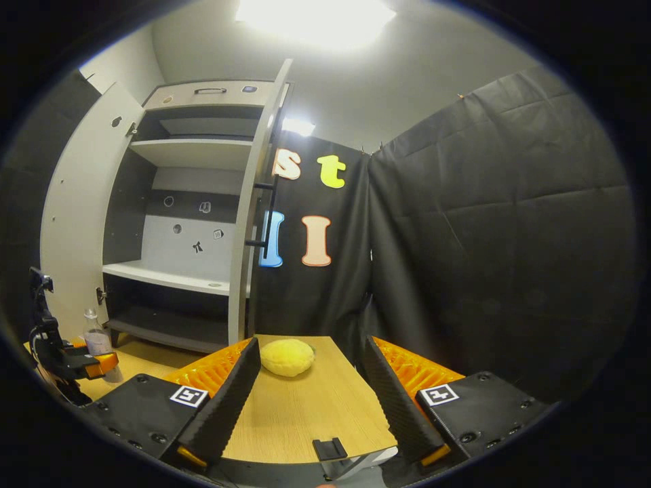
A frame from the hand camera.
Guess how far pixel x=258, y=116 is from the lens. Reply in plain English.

The range from the camera to pixel x=258, y=116 is 0.584 meters.

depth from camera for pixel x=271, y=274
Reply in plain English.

The camera sees pixel x=271, y=274 at a depth of 1.045 meters.

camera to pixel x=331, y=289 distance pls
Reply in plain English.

The camera's distance to pixel x=331, y=289 comes out to 1.166 meters.

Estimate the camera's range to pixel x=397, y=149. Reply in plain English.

The image puts pixel x=397, y=149 at a depth of 1.018 meters.

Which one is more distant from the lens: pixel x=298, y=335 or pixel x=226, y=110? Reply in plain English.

Comparing pixel x=298, y=335 with pixel x=226, y=110, the object at greater depth is pixel x=298, y=335.

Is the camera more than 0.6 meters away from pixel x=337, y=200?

Yes

